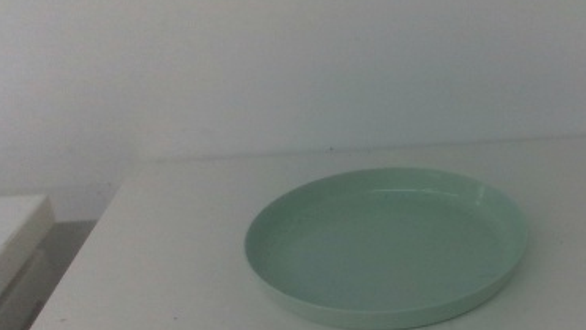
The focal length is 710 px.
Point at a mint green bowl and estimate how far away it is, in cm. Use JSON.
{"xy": [384, 247], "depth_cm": 48.2}
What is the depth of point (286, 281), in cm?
44.8
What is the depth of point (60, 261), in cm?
56.7
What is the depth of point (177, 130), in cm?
61.6
